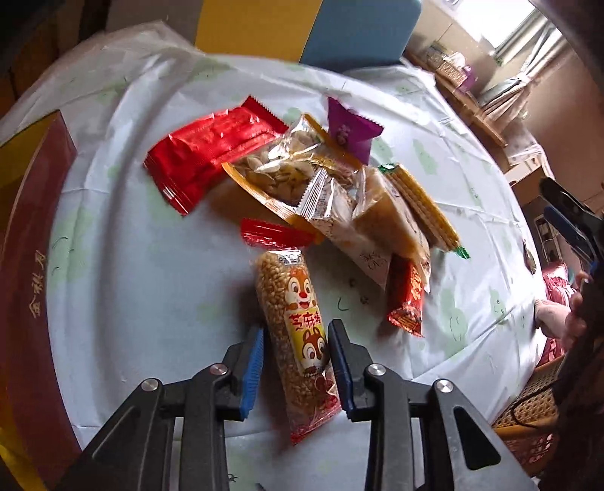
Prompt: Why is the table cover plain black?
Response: It isn't; it's whitish with pale green prints.

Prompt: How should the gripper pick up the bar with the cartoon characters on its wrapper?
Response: Close the jaws gently around its sides so the contents don't get crushed.

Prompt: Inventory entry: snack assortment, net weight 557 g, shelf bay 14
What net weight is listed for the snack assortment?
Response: 557 g

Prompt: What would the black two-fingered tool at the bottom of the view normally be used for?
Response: Gripping and picking things up

Prompt: how far the purple packet near (349, 130) from the spot at (368, 436)
I need it in m. Reply in plain English.
Response: 0.229 m or so.

